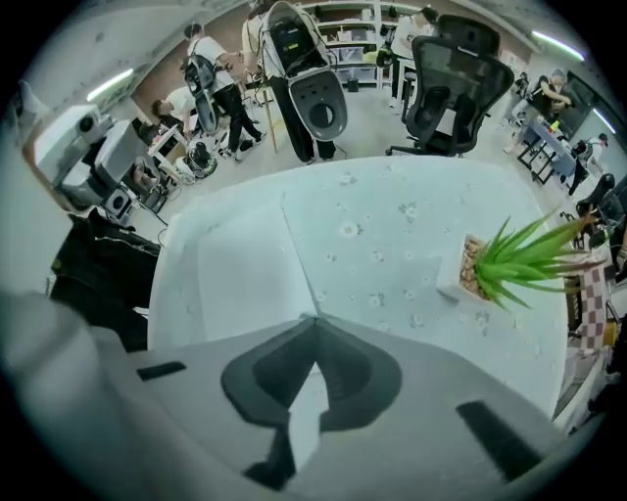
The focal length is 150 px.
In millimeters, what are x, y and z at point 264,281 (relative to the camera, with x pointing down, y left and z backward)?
(40, 58, -163)

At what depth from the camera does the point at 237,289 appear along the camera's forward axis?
166 millimetres

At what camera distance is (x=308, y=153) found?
122.2cm

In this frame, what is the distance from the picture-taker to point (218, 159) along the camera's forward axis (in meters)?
1.843

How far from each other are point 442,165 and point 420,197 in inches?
3.66

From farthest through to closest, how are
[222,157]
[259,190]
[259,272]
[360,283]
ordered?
[222,157] > [259,190] > [259,272] > [360,283]

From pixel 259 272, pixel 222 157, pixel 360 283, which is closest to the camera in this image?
pixel 360 283

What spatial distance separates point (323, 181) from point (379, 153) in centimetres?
151.6

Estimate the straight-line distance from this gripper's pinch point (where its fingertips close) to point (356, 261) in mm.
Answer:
77

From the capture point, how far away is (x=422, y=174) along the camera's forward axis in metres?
0.172

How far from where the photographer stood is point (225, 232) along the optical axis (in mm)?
204

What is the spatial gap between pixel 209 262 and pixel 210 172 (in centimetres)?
228.5

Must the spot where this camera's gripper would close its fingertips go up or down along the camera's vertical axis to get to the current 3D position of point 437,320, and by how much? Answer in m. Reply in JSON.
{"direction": "down", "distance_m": 0.020}

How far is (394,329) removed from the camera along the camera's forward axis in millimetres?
120

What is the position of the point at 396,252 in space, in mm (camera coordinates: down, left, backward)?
(6, -87, -145)

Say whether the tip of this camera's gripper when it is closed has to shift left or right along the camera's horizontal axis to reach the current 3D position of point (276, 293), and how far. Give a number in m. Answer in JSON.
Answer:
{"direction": "left", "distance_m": 0.034}

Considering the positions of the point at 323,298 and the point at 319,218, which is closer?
the point at 323,298

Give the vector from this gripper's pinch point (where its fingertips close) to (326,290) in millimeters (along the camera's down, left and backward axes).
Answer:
(-9, -20, -40)

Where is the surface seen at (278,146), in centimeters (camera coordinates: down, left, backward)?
(-125.9, 44.3, -159.8)

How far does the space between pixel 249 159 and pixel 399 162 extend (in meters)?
2.012

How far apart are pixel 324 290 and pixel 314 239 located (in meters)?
0.059

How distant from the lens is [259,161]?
156.6 cm

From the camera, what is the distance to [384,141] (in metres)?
1.317

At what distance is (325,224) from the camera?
17.3 cm

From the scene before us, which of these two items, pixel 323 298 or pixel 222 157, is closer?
pixel 323 298

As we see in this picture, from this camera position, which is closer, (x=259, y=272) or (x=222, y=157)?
(x=259, y=272)

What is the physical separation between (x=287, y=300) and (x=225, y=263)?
104 mm
